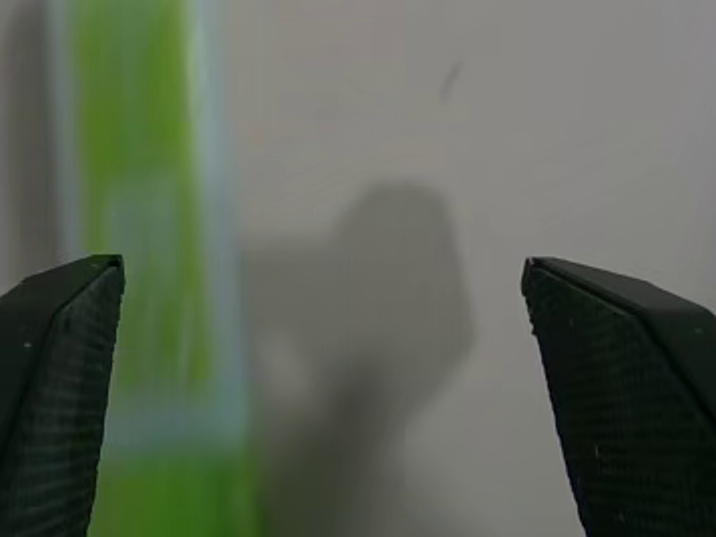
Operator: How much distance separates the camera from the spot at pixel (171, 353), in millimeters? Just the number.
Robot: 112
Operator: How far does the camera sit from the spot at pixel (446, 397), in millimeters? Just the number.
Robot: 127
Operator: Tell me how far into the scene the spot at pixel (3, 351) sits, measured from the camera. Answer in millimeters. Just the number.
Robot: 69
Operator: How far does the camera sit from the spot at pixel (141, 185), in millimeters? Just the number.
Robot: 113
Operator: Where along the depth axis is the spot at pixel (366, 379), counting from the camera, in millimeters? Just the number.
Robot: 126
